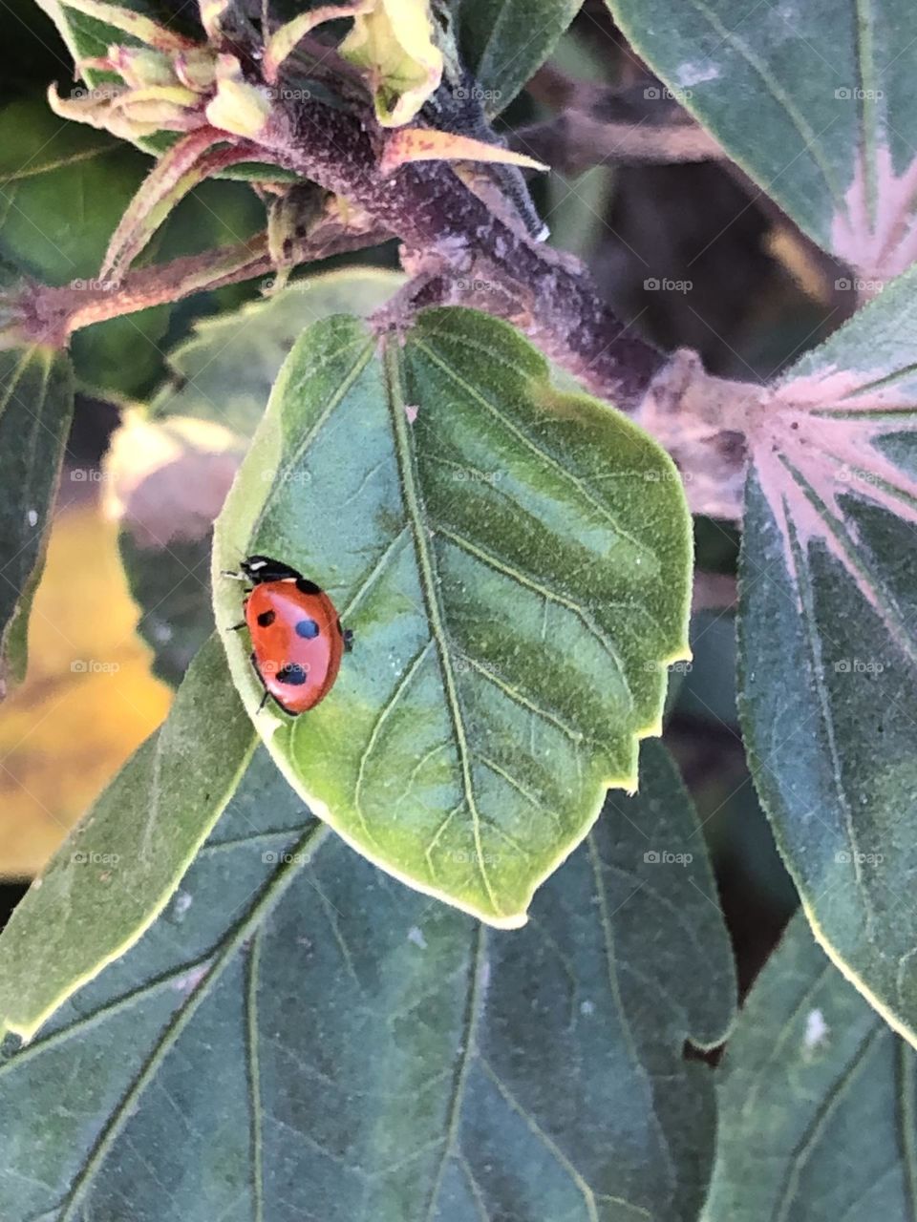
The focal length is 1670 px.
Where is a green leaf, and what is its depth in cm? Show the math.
Pixel: (463, 598)
Edges: (419, 319), (518, 920)
Span in the image = sqrt((518 - 419)^2 + (920 - 319)^2) = 609 px
True span: about 2.6 cm
Distance = focal length * true span / span in the image = 1670 * 2.6 / 609 = 7.1 cm
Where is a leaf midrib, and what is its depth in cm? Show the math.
Pixel: (433, 596)
Edges: (389, 341), (497, 913)
Span in the image = sqrt((497 - 389)^2 + (913 - 341)^2) = 582 px
True span: about 2.5 cm
Distance = focal length * true span / span in the image = 1670 * 2.5 / 582 = 7.2 cm
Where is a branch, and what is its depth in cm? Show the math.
Pixel: (160, 284)
Edges: (10, 327), (384, 232)
Span in the image = sqrt((384 - 10)^2 + (327 - 232)^2) = 386 px
True span: about 2.0 cm
Distance = focal length * true span / span in the image = 1670 * 2.0 / 386 = 8.7 cm
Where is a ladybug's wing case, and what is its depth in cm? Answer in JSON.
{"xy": [293, 642], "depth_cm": 7.2}
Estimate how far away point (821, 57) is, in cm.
8.5
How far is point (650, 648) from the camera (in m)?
0.07
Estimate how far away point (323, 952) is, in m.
0.10
